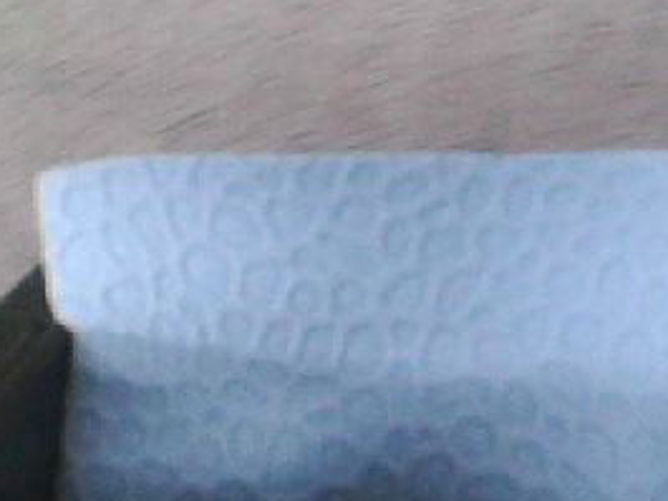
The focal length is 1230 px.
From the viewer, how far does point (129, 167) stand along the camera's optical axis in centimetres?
10.4

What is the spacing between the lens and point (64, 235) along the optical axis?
0.345ft

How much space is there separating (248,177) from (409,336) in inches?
0.73

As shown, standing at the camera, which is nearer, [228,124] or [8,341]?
[8,341]

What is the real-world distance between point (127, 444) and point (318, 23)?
237mm

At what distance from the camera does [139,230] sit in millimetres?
104

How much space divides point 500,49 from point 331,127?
0.162 ft

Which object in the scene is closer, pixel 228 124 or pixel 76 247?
pixel 76 247

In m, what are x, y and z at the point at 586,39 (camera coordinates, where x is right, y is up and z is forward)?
(0.067, 0.055, 0.321)

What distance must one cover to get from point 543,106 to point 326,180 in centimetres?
22.5

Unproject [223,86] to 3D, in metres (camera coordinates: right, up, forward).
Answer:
(-0.029, 0.043, 0.325)

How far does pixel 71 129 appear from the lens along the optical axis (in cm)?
32.5

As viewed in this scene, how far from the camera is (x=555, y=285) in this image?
0.100 meters

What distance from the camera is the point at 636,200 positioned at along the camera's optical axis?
100 mm

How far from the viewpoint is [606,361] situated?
0.100 meters

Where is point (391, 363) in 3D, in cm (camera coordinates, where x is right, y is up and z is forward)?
(0.5, -0.9, 10.1)

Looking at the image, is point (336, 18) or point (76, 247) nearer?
point (76, 247)

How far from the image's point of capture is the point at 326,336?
0.101 metres

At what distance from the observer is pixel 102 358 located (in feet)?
0.340
